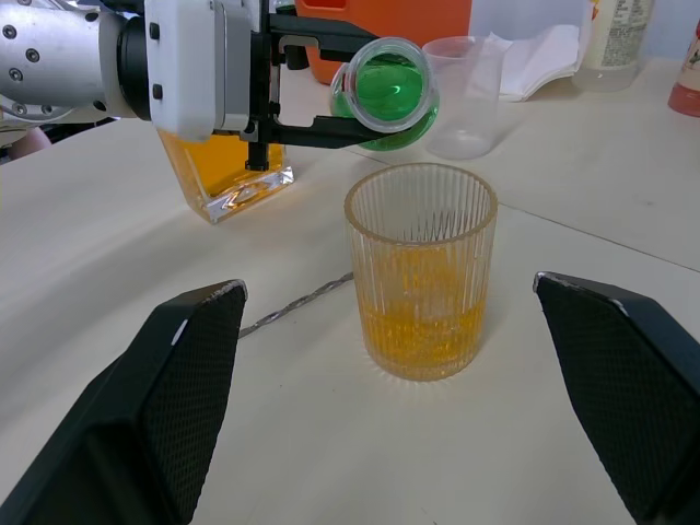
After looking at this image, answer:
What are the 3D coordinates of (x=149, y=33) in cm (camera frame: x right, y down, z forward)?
(-8.0, -9.1, 17.1)

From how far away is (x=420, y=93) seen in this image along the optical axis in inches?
8.12

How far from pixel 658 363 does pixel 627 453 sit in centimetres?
1.9

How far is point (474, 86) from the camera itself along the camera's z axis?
0.38 metres

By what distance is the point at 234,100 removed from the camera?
0.605 feet

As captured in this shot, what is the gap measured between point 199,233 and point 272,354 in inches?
6.19

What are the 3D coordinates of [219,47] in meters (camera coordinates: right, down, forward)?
(-0.052, -0.084, 0.171)

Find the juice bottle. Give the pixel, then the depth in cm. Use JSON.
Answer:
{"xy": [385, 92], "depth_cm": 20.7}

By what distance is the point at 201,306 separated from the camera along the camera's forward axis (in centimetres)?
7.6

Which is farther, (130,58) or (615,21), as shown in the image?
(615,21)

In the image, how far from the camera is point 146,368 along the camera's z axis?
61 mm

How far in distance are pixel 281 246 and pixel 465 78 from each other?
0.21m

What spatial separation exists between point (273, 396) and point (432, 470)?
0.09 meters

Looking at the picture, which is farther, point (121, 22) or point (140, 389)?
point (121, 22)

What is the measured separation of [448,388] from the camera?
22.9 centimetres

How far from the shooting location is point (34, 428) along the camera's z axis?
9.22 inches

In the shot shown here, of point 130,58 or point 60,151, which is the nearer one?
point 130,58

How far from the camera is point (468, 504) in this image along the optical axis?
0.18 m
